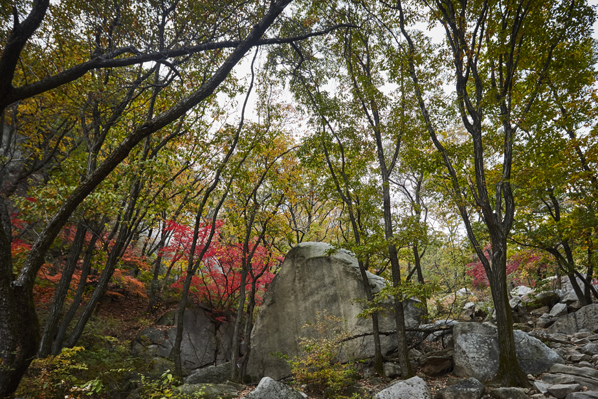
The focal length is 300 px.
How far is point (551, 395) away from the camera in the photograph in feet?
17.6

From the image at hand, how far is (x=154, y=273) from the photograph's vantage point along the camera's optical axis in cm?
1503

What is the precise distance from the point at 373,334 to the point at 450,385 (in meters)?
3.11

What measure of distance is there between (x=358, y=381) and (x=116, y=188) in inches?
345

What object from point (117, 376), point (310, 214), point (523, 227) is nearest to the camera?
point (117, 376)

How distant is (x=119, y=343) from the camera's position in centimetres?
1086

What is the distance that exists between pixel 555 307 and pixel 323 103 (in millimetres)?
12479

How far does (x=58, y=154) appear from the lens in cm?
986

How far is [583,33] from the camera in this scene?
670 cm

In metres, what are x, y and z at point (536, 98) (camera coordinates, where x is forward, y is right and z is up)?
(7.13, 5.85, 2.45)

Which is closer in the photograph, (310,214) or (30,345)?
(30,345)

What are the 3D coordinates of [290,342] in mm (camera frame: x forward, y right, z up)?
(11428, -268, -5593)

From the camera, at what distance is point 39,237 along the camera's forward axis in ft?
16.3

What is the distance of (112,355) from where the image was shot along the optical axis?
9678mm

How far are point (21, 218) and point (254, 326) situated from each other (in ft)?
27.7

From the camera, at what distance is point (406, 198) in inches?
625

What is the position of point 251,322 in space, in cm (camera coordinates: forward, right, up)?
(1226, -191, -513)

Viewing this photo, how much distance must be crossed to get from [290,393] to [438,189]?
755 centimetres

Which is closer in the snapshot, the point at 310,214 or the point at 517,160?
the point at 517,160

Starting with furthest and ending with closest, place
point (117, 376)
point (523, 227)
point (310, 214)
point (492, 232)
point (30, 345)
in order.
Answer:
1. point (310, 214)
2. point (523, 227)
3. point (117, 376)
4. point (492, 232)
5. point (30, 345)

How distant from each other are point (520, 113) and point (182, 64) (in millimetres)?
9198

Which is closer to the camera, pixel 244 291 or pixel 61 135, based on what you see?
pixel 61 135

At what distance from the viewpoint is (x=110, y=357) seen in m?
9.46
